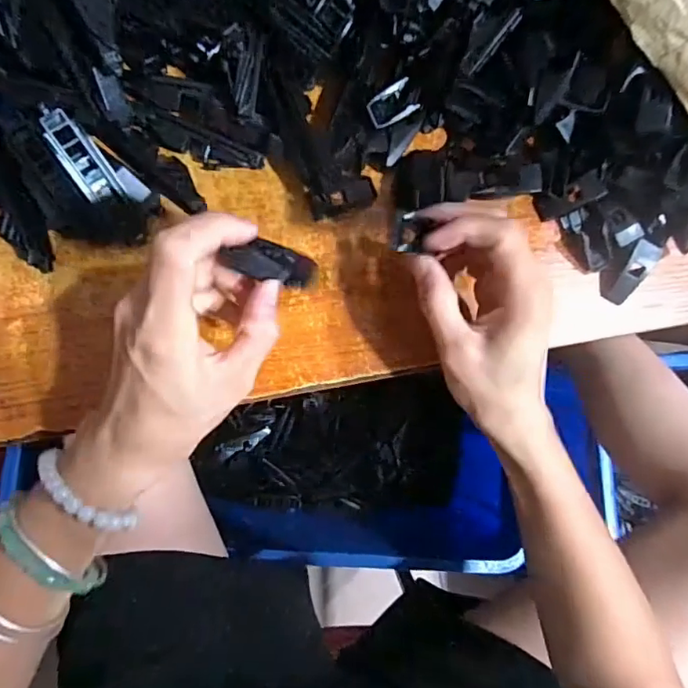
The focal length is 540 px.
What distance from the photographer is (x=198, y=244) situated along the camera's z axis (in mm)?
210

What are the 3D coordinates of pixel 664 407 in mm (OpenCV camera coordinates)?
(275, 54, 463)

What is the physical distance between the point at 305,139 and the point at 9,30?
0.156 meters

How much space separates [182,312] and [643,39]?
27.3cm

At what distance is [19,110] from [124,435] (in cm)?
18.2

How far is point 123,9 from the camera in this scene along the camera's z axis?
26.4cm

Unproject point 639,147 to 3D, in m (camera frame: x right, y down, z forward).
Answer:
(0.177, -0.118, 0.324)

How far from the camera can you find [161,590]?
1.611 ft

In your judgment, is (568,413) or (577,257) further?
(568,413)

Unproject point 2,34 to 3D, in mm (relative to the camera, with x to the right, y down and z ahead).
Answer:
(-169, -153, 267)

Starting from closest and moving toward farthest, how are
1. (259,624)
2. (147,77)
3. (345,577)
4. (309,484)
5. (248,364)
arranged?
(248,364) < (147,77) < (259,624) < (309,484) < (345,577)

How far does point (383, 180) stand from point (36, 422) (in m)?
0.251

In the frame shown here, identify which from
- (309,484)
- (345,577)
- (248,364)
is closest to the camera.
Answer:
(248,364)

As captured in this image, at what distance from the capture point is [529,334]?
0.268 meters

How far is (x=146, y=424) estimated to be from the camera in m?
0.238

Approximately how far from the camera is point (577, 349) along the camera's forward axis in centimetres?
53.9

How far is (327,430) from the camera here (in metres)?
0.801

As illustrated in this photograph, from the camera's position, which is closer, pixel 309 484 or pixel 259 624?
pixel 259 624

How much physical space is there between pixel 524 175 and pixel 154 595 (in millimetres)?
461

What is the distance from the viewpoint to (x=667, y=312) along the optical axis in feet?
1.196

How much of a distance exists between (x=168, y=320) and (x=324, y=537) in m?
0.646

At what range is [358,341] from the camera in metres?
0.331

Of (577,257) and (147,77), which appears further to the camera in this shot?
(577,257)
